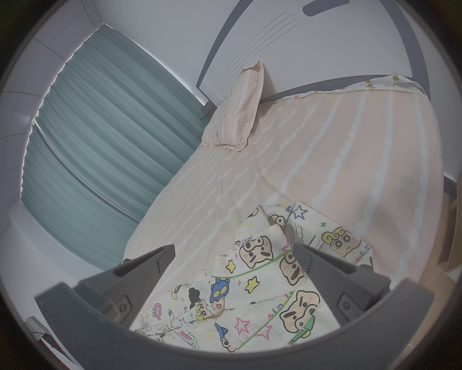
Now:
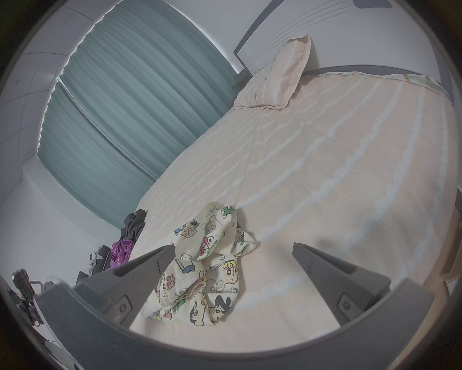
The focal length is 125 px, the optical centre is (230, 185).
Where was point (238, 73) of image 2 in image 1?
[204, 105]
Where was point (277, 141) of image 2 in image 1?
[234, 197]
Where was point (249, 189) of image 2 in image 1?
[211, 255]
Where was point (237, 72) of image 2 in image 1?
[203, 104]
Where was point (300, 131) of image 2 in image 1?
[254, 185]
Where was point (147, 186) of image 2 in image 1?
[131, 229]
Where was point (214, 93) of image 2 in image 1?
[184, 129]
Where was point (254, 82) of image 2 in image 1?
[217, 117]
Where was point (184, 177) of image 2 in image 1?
[162, 227]
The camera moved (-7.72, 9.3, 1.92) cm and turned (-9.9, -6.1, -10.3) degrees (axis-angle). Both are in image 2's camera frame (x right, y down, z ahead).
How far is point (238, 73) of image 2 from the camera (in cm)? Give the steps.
In image 1: (204, 105)
Lens distortion: too large to triangulate
Depth: about 116.1 cm
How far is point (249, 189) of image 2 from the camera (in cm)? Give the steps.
In image 1: (211, 255)
Lens distortion: too large to triangulate
Depth: about 26.1 cm
